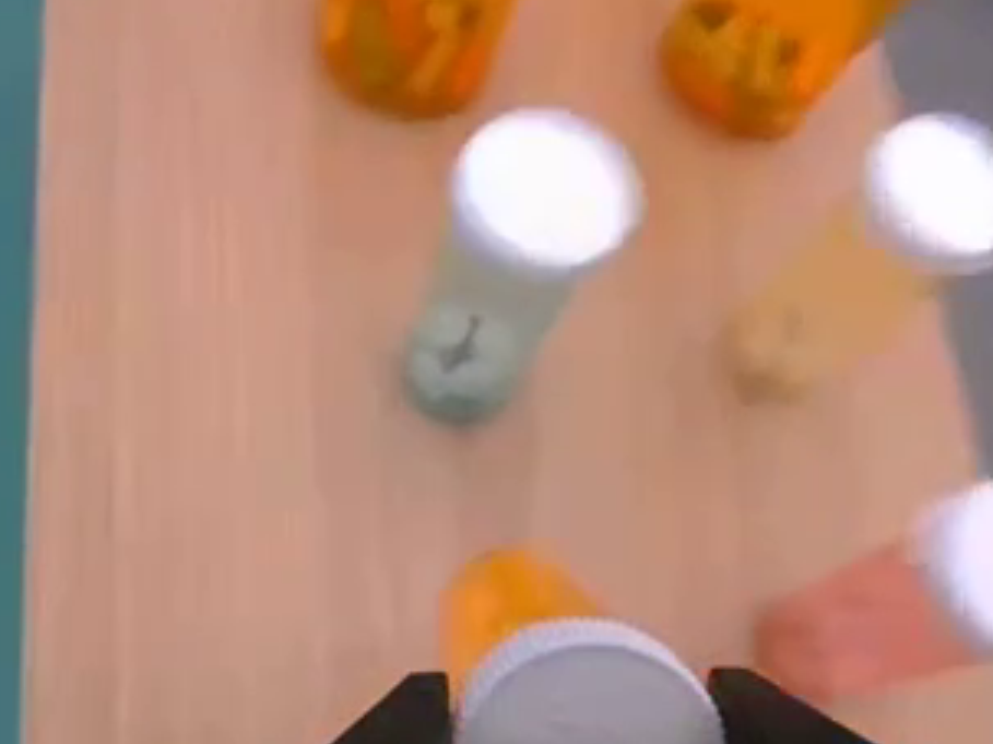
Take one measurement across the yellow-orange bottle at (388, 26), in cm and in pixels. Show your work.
Real size ~ 3.8 cm
Edge pixels: (322, 26), (503, 26)
Size in pixels = 503 - 322 = 181 px
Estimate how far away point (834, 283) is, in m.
0.196
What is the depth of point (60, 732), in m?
0.175
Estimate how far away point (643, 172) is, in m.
0.238
